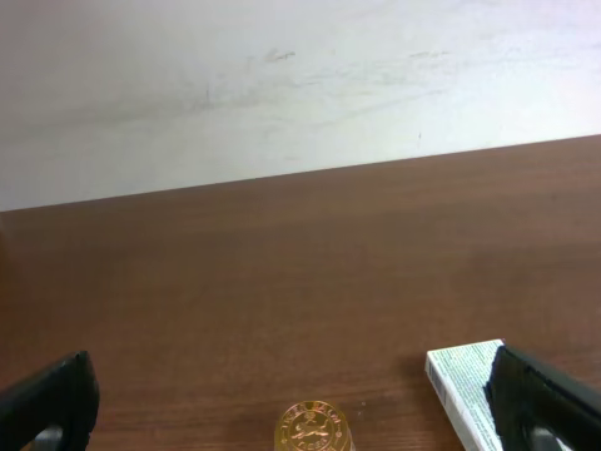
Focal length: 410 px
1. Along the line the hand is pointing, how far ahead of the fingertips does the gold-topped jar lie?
6.8 cm
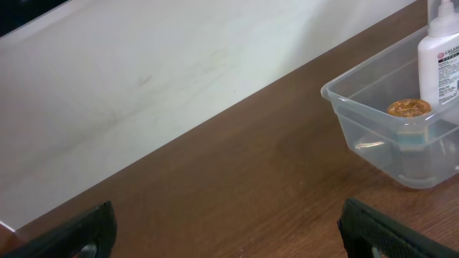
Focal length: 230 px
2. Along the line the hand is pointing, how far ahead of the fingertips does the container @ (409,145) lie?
11.2 cm
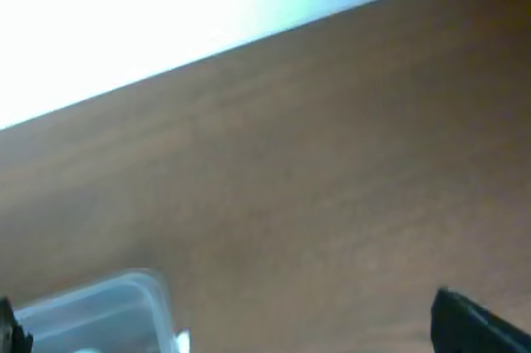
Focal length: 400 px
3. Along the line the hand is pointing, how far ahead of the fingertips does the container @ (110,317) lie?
14.7 cm
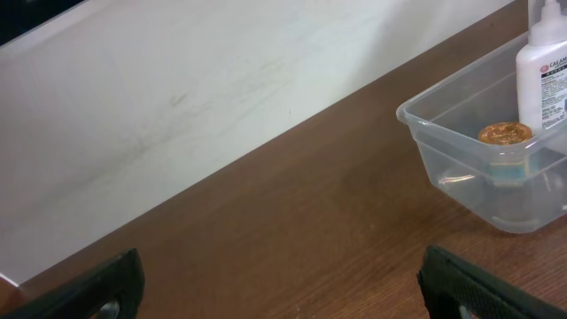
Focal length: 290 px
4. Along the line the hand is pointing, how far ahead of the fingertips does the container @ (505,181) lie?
11.2 cm
